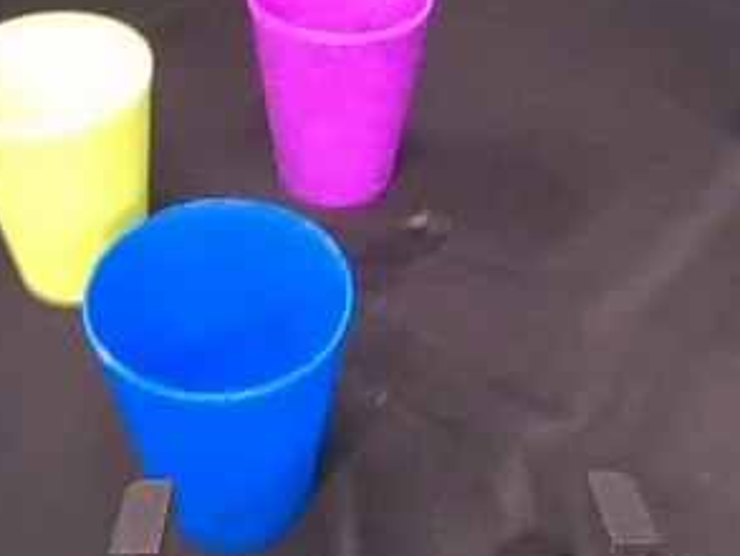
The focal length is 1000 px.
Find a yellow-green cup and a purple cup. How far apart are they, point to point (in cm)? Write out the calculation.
Yellow-green cup: pixel (44, 89), depth ≈ 33.1 cm
Purple cup: pixel (337, 11), depth ≈ 38.0 cm
Difference across the image ≈ 10.5 cm
Depth difference = 38.0 − 33.1 = 4.9 cm
Straight-line distance = √(difference across the image² + depth difference²) = √(10.5² + 4.9²) = 11.6 cm
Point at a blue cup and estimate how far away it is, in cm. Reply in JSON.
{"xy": [218, 304], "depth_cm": 27.5}
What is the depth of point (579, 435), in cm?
30.4
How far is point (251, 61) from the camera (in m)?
0.45
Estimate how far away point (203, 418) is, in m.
0.21
